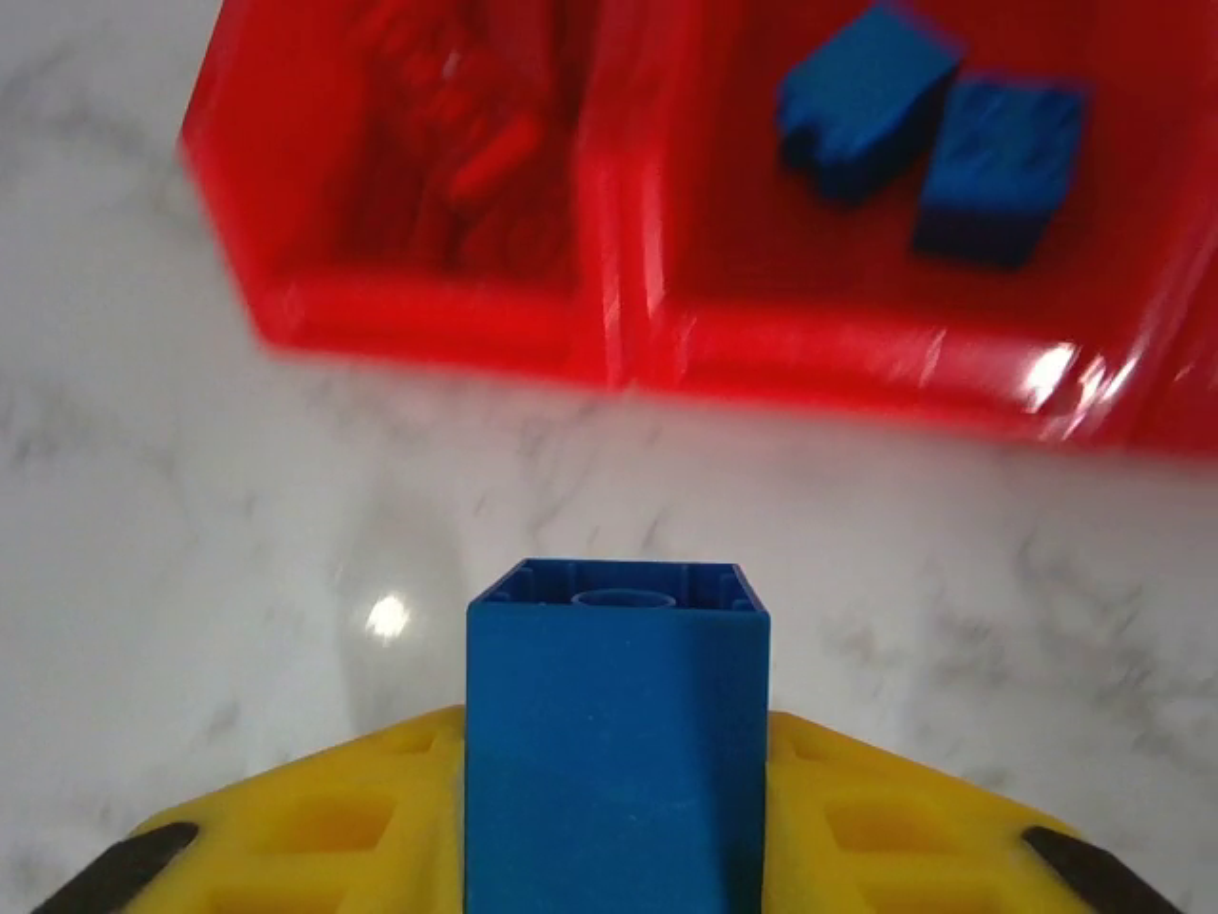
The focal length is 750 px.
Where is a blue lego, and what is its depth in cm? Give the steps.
Location: (619, 675)
Edges: (468, 736), (766, 739)
Apparent size = √((766 - 468)² + (739 - 736)²) = 298 px
True size ≈ 3.1 cm
Depth = focal length × true size / apparent size = 750 × 3.1 / 298 = 7.8 cm
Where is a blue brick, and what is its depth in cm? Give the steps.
Location: (1000, 179)
Edges: (982, 261), (1018, 84)
Apparent size = √((1018 - 982)² + (261 - 84)²) = 181 px
True size ≈ 4.4 cm
Depth = focal length × true size / apparent size = 750 × 4.4 / 181 = 18.2 cm
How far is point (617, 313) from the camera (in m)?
0.191
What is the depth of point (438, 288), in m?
0.205
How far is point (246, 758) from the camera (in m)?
0.236
